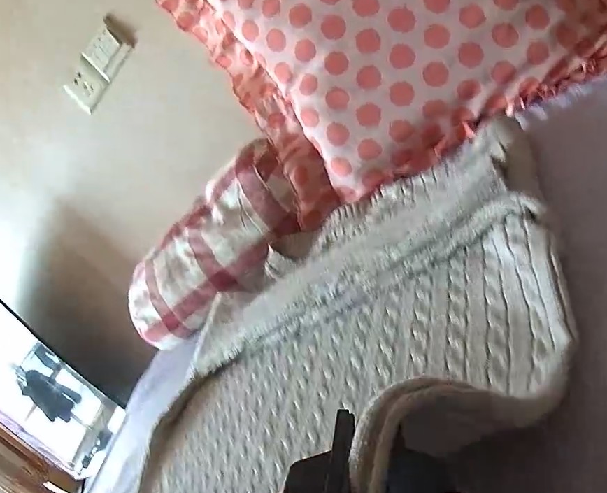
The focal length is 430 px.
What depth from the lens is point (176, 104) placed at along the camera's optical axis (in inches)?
26.27

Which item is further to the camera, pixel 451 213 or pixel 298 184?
pixel 298 184

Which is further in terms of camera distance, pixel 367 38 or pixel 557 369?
pixel 367 38

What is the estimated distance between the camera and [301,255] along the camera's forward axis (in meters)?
0.548

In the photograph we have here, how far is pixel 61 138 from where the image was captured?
763 mm

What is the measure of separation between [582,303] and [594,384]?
5.1 cm

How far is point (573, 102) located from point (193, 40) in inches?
20.62

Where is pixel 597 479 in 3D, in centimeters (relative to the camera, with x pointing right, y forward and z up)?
(10.5, 11.1, -8.1)

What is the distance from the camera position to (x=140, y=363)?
3.673 ft

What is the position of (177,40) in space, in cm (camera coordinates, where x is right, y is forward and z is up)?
(-20.4, 60.0, 32.5)

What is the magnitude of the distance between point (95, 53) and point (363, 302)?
0.640 metres

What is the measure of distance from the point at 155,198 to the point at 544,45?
0.685m

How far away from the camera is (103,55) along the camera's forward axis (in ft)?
2.068

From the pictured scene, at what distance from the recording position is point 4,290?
1.153m

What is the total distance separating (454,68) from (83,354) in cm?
127.6

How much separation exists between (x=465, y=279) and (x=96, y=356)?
1.217m

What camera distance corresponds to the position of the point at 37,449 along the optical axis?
2250 millimetres

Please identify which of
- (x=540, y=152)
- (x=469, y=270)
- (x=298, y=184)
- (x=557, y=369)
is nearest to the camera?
(x=557, y=369)

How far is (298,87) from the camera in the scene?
0.491 m

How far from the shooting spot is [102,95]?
686mm

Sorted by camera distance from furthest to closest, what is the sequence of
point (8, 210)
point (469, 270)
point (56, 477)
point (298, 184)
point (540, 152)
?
point (56, 477) → point (8, 210) → point (298, 184) → point (540, 152) → point (469, 270)

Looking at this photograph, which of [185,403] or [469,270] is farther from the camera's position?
[185,403]

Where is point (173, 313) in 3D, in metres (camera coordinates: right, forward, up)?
(-0.211, 0.665, -0.101)
